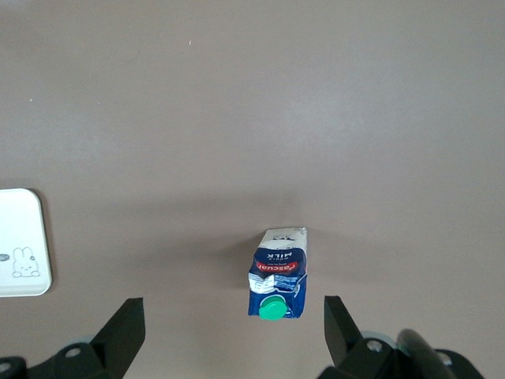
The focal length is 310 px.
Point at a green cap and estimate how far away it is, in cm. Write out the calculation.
Pixel: (272, 308)
Endpoints: (259, 307), (287, 307)
Size in the image = 287 - 259 = 28 px
True size ~ 3.3 cm
Distance = focal length * true size / size in the image = 310 * 3.3 / 28 = 36.5 cm
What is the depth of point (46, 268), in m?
0.607
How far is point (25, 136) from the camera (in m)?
0.582
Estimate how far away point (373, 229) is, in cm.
54.8
